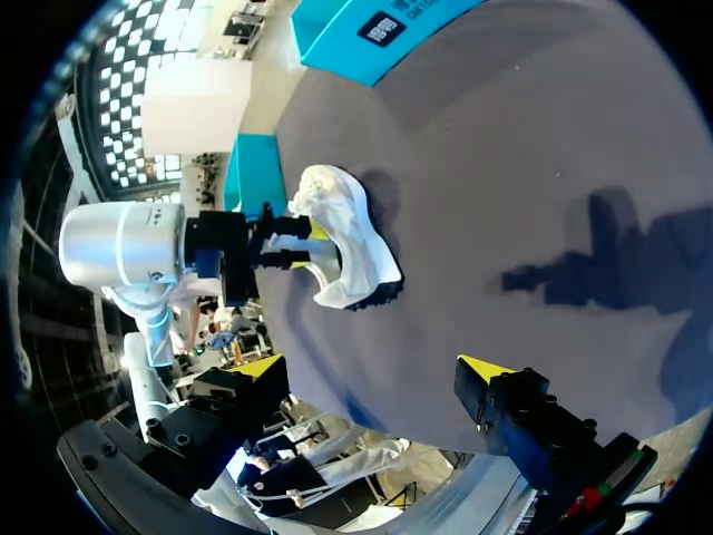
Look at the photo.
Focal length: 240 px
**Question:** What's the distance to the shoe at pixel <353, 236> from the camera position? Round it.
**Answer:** 34 cm

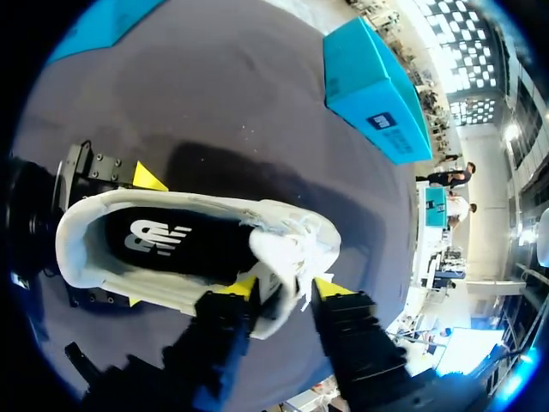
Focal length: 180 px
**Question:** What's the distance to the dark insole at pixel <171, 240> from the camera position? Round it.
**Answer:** 13 cm

